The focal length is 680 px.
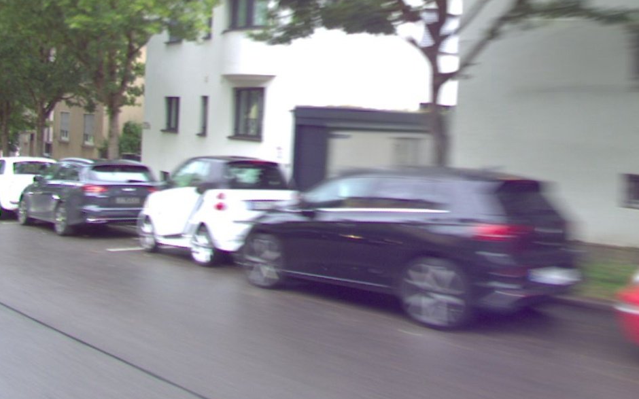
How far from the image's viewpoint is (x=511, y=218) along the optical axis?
18.7 feet

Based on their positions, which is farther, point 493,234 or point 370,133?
point 370,133

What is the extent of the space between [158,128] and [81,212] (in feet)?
40.3

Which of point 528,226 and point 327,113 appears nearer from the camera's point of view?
point 528,226

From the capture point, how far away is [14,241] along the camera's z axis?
12.7m

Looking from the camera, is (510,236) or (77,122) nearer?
(510,236)

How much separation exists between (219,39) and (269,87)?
11.3 feet

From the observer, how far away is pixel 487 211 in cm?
577

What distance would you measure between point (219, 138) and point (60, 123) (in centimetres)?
1973

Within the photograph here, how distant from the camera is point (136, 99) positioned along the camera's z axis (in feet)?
105

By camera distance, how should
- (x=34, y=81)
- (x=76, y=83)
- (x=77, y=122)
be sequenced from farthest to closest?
(x=77, y=122)
(x=34, y=81)
(x=76, y=83)

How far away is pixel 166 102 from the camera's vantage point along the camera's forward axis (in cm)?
2460

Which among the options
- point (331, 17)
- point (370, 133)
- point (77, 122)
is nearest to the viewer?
point (331, 17)

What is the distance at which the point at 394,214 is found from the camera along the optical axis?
6.66 metres

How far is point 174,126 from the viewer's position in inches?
951

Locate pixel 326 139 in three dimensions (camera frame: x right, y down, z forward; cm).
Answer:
(21, -148, 1739)

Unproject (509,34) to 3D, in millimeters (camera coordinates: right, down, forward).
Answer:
(3720, -3138, 12787)

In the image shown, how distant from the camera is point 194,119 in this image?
74.0 feet

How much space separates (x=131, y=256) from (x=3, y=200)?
23.3 ft

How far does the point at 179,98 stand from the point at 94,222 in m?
11.2

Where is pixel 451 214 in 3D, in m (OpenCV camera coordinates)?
(1.22, 0.13, 6.22)

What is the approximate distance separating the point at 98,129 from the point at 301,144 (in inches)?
645

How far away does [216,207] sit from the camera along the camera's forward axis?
30.9 feet
